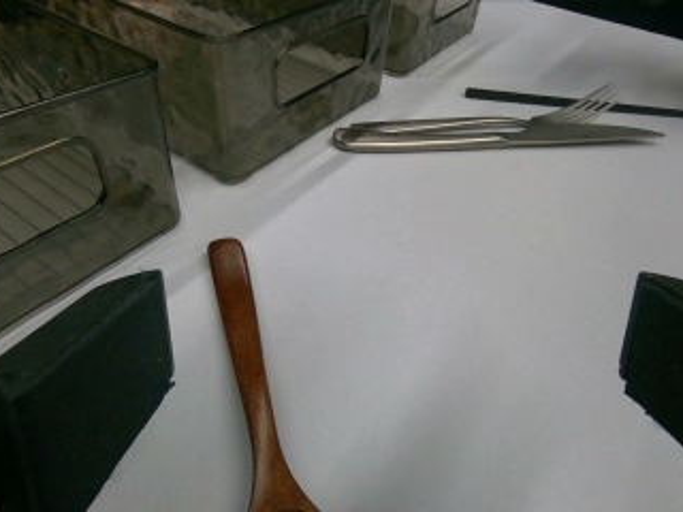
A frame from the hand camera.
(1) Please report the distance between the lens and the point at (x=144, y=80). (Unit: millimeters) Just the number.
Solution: 174
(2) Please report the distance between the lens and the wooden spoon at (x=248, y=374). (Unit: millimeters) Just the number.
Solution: 169
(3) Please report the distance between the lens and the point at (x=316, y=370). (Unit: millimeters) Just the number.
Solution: 179
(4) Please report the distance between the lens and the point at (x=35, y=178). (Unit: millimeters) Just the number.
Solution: 239
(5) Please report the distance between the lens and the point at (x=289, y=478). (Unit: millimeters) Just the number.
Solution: 145
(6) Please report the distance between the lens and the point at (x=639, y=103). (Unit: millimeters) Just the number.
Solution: 363
